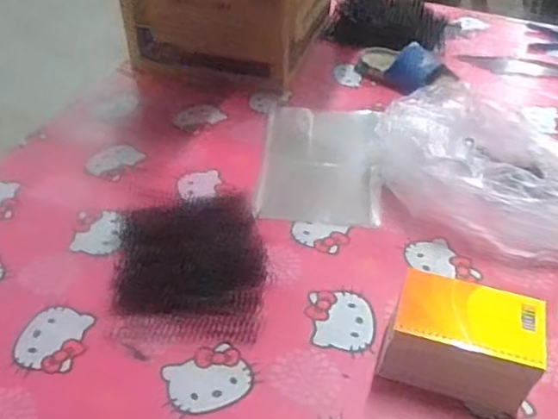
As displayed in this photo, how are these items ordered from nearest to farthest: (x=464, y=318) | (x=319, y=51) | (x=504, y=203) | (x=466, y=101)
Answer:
(x=464, y=318)
(x=504, y=203)
(x=466, y=101)
(x=319, y=51)

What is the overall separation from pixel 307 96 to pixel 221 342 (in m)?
0.496

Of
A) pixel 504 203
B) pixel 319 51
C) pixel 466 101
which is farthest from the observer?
pixel 319 51

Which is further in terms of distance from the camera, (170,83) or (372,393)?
(170,83)

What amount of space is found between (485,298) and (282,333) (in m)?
0.207

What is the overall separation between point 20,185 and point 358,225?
46.6 centimetres

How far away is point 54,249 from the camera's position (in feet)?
2.343

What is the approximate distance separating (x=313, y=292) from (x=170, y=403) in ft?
0.646

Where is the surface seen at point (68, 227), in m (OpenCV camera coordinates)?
(-0.267, 0.022, 0.750)

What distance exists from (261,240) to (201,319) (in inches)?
5.20

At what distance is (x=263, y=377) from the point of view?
1.915 ft

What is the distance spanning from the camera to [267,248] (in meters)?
0.711

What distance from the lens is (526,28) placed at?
116.8 cm

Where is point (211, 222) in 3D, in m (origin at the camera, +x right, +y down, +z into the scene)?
(-0.085, 0.017, 0.742)

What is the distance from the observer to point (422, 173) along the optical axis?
0.713 m

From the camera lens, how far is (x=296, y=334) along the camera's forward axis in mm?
624

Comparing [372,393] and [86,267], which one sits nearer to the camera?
[372,393]

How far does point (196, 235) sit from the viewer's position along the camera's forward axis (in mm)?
723

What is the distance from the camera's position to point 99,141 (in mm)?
870

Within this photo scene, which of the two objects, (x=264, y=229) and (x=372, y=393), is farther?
(x=264, y=229)

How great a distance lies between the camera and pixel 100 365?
0.593m

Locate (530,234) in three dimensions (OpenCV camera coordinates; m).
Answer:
(0.284, 0.029, 0.668)

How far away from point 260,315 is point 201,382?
0.323ft
